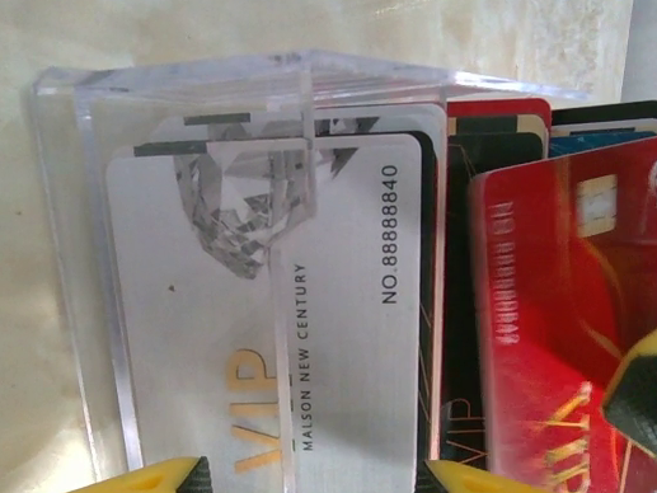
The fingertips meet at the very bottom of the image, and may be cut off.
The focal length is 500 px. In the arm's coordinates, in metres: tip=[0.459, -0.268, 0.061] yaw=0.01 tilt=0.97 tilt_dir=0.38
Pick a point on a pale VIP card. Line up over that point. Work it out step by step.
Pale VIP card: at (229, 428)
Where the gripper would land: (262, 463)
Error right in the image ≈ -0.003 m
Error up in the image ≈ 0.006 m
Image right, in the arm's axes = (cos(yaw), sin(yaw)) = (cos(0.01), sin(0.01)) = (1.000, 0.010)
Image up, in the arm's axes = (-sin(yaw), cos(yaw)) = (-0.010, 1.000)
Move = error right · image right + error up · image up = -0.003 · (1.000, 0.010) + 0.006 · (-0.010, 1.000) = (-0.003, 0.006) m
Target = tip + move = (0.459, -0.268) + (-0.003, 0.006) = (0.456, -0.262) m
Length of the move = √((-0.003)² + 0.006²) = 0.007 m
Lined up before the move (within 0.02 m)? 0.007 < 0.02, so yes
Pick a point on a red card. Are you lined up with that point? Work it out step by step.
Red card: at (585, 238)
Where the gripper would land: (262, 463)
Error right in the image ≈ 0.045 m
Error up in the image ≈ 0.046 m
Image right, in the arm's axes = (cos(yaw), sin(yaw)) = (cos(0.01), sin(0.01)) = (1.000, 0.010)
Image up, in the arm's axes = (-sin(yaw), cos(yaw)) = (-0.010, 1.000)
Move = error right · image right + error up · image up = 0.045 · (1.000, 0.010) + 0.046 · (-0.010, 1.000) = (0.045, 0.046) m
Target = tip + move = (0.459, -0.268) + (0.045, 0.046) = (0.504, -0.222) m
Length of the move = √(0.045² + 0.046²) = 0.064 m
Lined up (within 0.02 m)? 0.064 ≥ 0.02, so no
